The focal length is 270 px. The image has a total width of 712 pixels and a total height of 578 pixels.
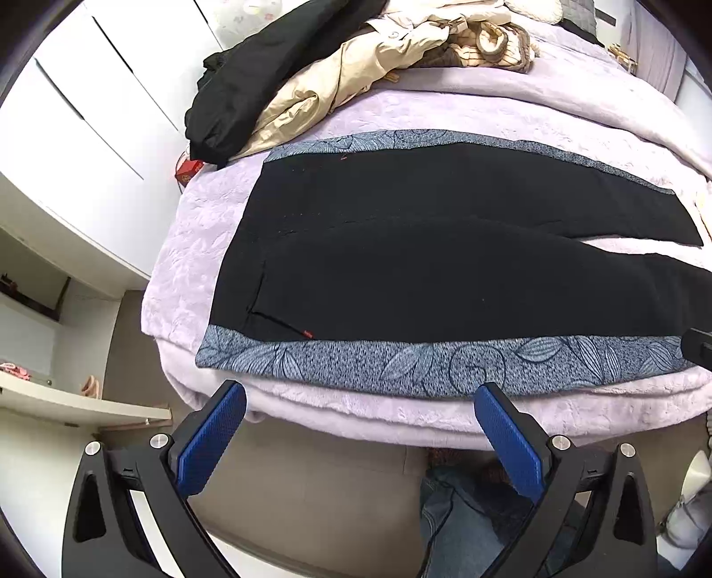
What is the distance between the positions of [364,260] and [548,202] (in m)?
0.241

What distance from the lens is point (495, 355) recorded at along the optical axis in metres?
0.204

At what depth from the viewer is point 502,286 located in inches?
8.57

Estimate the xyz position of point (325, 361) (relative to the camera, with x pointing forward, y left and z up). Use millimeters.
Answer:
(241, 26, -52)

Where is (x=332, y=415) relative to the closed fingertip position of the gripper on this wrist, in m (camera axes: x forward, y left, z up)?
(0.130, 0.022, -0.077)

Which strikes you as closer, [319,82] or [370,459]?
[319,82]

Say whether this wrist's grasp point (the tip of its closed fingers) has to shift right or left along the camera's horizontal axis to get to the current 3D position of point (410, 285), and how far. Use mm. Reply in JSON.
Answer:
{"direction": "right", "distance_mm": 50}

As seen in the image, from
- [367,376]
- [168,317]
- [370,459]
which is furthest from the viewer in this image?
[370,459]

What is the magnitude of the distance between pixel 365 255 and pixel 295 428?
0.769m

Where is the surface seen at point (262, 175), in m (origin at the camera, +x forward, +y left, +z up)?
(0.374, 0.142, 0.197)

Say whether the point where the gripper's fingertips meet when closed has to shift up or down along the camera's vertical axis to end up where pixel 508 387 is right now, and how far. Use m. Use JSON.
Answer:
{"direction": "down", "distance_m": 0.034}

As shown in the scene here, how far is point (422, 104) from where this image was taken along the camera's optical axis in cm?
38.1

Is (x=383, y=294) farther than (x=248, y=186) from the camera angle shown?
No

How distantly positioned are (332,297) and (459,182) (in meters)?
0.204

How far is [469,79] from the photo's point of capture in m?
0.370

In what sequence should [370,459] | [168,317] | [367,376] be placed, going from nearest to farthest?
[367,376]
[168,317]
[370,459]

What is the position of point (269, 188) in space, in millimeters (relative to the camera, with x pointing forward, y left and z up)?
(359, 123, 167)

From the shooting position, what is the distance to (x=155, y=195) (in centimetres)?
101.8

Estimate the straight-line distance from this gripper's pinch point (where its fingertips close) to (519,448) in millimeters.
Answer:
83

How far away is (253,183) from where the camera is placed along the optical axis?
385 millimetres

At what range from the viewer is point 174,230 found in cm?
40.8

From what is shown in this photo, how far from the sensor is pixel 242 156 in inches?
16.65

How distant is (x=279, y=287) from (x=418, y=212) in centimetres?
17.3

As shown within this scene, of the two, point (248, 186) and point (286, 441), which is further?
point (286, 441)

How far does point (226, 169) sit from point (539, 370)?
0.542m

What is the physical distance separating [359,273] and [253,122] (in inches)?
14.10

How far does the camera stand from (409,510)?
0.673m
